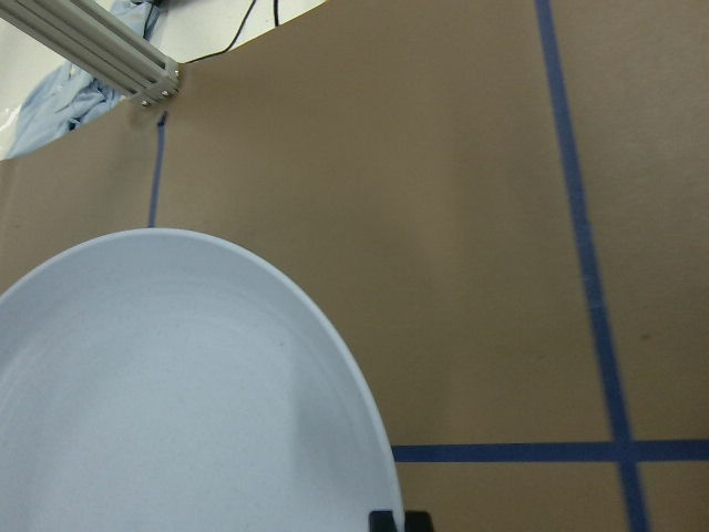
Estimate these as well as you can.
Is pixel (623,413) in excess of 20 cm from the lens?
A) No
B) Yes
B
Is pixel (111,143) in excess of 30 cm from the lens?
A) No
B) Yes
B
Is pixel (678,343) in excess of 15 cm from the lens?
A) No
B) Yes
B
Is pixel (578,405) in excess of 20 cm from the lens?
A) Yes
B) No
A
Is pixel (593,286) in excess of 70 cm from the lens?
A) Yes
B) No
B
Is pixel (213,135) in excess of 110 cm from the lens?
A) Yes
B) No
B
